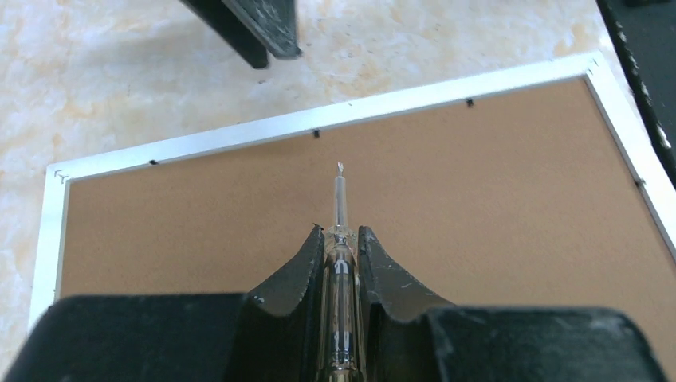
**Question:** Which is nearer in depth, point column 598, row 144 or point column 234, row 116? Answer in a sentence.
**Answer:** Of point column 598, row 144 and point column 234, row 116, the shallower in depth is point column 598, row 144.

**Question:** need distance point column 598, row 144 to point column 167, row 29
Answer in centimetres. Round it. Answer in a sentence.
**Answer:** A straight line from point column 598, row 144 to point column 167, row 29 would be 39 centimetres long.

**Question:** Which one's further back, point column 233, row 154 or point column 167, row 29? Answer in a sentence.
**Answer:** Of the two, point column 233, row 154 and point column 167, row 29, the farther is point column 167, row 29.

**Question:** How far away from the viewer does point column 140, row 61 sit? Answer in centimetres. Round it. Answer in a sentence.
**Answer:** Point column 140, row 61 lies at roughly 33 centimetres from the camera.

